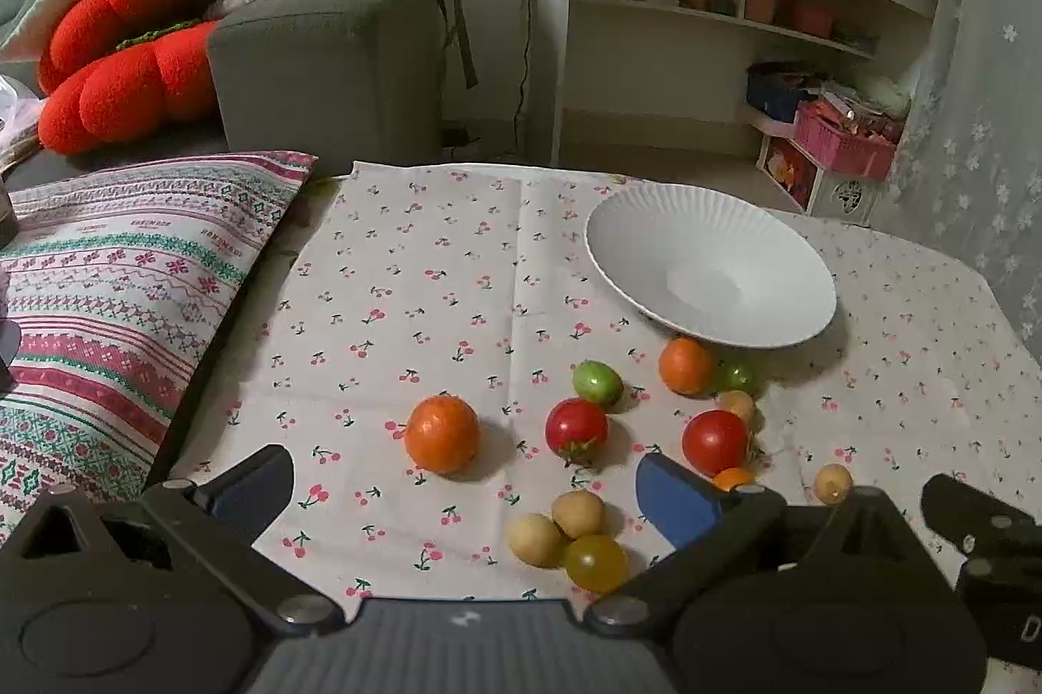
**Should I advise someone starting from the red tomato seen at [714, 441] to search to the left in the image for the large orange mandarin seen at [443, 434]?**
yes

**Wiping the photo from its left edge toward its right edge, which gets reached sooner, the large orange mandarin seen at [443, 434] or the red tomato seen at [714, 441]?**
the large orange mandarin

